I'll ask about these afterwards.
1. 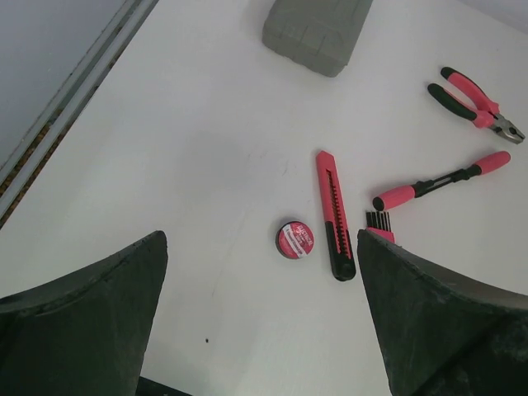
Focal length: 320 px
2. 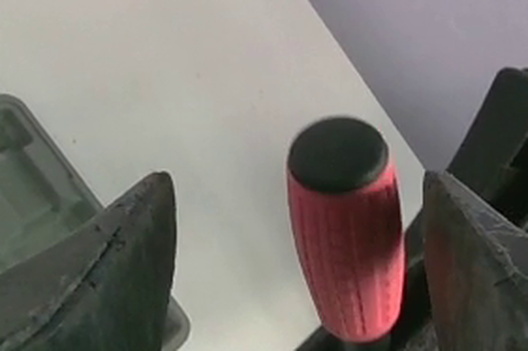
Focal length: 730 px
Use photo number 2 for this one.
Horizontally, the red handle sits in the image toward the right.
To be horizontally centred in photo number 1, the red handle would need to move left.
